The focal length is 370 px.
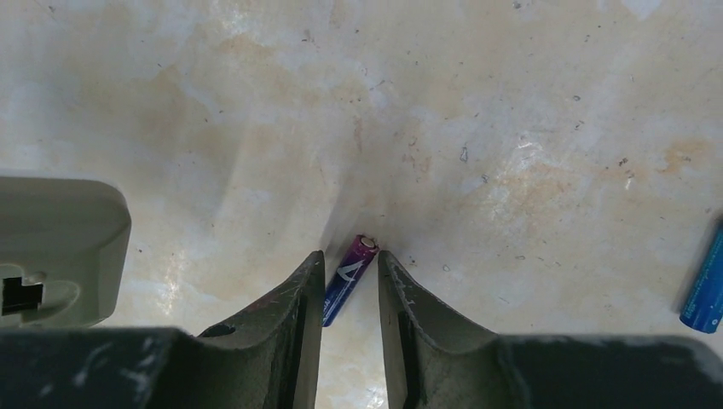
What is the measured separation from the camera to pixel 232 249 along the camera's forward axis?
0.16 m

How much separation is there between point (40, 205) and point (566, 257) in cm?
16.2

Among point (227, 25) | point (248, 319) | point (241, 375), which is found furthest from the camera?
point (227, 25)

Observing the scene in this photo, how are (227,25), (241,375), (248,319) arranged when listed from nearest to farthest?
(241,375), (248,319), (227,25)

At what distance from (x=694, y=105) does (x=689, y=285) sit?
67 mm

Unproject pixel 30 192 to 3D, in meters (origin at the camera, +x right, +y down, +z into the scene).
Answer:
(-0.073, -0.003, 0.080)

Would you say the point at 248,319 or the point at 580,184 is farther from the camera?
the point at 580,184

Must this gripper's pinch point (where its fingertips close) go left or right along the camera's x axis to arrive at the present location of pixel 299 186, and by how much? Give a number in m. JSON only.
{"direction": "left", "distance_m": 0.020}

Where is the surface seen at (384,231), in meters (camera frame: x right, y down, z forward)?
(0.009, 0.010, 0.147)

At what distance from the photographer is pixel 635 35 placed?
0.372 feet

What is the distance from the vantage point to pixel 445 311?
8.7 centimetres

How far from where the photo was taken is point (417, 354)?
6.1 centimetres

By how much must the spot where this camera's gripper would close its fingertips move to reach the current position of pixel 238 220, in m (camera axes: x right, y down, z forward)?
(-0.048, -0.015, 0.005)

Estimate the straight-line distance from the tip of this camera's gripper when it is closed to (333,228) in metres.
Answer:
0.01

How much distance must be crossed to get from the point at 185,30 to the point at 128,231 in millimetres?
78

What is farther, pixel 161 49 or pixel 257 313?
pixel 161 49

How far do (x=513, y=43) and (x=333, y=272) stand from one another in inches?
4.24

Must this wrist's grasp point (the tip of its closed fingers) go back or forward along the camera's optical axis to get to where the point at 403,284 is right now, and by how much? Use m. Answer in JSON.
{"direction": "back", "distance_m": 0.044}

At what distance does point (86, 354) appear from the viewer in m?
0.03

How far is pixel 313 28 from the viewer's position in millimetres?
125

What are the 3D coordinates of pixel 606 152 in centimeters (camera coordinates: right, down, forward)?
(8.4, -1.9, 12.6)

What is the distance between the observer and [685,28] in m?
0.11

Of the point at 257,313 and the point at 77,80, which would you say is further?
the point at 77,80

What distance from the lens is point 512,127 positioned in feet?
0.42

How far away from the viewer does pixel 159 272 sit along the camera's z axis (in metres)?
0.17

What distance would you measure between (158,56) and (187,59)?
0.039ft
